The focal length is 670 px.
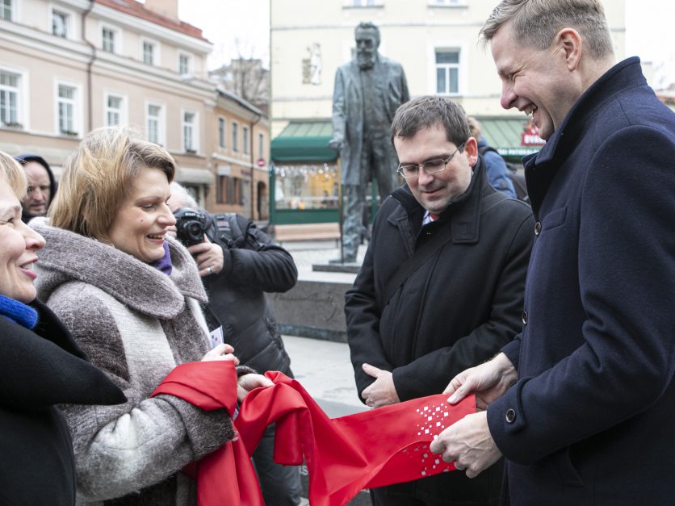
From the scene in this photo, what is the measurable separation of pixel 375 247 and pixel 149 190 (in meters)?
0.95

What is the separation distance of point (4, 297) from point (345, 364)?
15.5 feet

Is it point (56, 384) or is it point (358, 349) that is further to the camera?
point (358, 349)

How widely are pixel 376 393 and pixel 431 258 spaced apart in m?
0.52

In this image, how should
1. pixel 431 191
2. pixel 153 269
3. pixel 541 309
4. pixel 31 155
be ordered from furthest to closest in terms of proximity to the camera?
1. pixel 31 155
2. pixel 431 191
3. pixel 153 269
4. pixel 541 309

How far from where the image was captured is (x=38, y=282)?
1.90m

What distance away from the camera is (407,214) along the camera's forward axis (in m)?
2.59

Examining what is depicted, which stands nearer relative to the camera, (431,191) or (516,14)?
(516,14)

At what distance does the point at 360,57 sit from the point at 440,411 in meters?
6.38

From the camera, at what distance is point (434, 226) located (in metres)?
2.47

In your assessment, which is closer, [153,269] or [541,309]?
[541,309]

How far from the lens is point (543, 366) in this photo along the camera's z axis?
63.0 inches

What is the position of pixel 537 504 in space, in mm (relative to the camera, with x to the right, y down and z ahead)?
(482, 608, 1619)

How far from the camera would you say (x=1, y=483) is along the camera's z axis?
1272 mm

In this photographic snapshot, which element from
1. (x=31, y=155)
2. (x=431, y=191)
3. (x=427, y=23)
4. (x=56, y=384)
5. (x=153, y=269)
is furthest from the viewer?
(x=427, y=23)

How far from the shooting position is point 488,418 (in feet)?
5.39

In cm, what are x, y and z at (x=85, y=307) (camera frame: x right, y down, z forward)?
(-67, 15, 181)

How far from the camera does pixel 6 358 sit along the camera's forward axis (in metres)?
1.28

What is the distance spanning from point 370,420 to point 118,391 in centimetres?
92

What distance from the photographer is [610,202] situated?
4.59 ft

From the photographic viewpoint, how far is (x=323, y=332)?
698cm

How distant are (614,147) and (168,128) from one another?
34634 mm

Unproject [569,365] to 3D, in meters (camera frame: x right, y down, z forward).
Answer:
(0.51, 0.25, 1.46)
